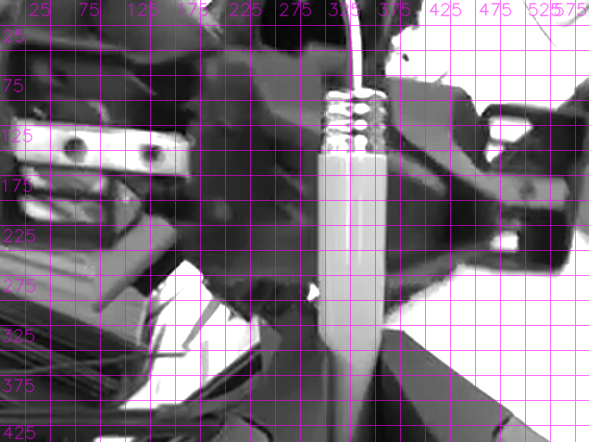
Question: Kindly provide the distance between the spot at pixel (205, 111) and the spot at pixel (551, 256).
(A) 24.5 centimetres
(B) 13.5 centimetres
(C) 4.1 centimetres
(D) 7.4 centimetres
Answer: (B) 13.5 centimetres

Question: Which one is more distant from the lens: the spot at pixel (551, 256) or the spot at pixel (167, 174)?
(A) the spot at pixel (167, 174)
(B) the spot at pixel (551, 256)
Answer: (B) the spot at pixel (551, 256)

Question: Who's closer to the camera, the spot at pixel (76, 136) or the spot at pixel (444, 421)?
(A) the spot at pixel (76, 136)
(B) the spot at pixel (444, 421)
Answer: (B) the spot at pixel (444, 421)

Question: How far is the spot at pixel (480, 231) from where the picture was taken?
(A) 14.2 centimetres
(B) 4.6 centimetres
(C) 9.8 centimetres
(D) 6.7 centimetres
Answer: (A) 14.2 centimetres

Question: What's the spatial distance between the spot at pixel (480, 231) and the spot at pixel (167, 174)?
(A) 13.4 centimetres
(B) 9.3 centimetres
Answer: (B) 9.3 centimetres

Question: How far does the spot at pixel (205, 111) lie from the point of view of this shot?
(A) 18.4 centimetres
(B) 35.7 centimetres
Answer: (A) 18.4 centimetres

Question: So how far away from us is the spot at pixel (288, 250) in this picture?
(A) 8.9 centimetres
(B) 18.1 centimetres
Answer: (B) 18.1 centimetres

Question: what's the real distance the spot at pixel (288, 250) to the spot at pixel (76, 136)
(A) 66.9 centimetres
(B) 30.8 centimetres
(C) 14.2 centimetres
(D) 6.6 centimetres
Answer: (D) 6.6 centimetres

